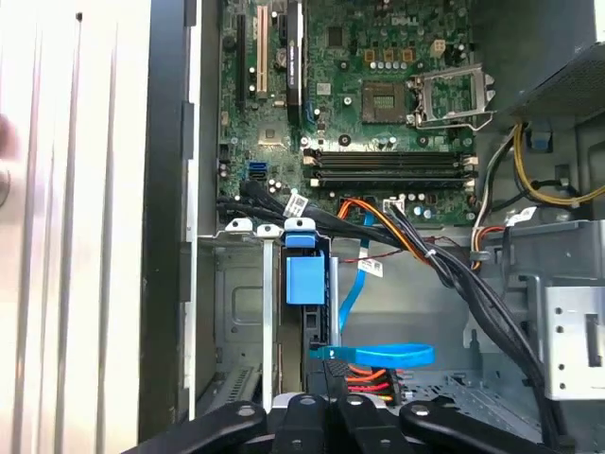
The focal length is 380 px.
- farther from viewpoint point (x=67, y=411) vs point (x=370, y=362): point (x=67, y=411)
- farther from viewpoint point (x=249, y=236) vs point (x=568, y=193): point (x=568, y=193)
- farther from viewpoint point (x=227, y=73) vs point (x=252, y=200): point (x=227, y=73)
- point-to-point distance point (x=227, y=73)–point (x=370, y=362) (centimeters): 30.0
- point (x=583, y=119) camera distance (centimeters): 34.1
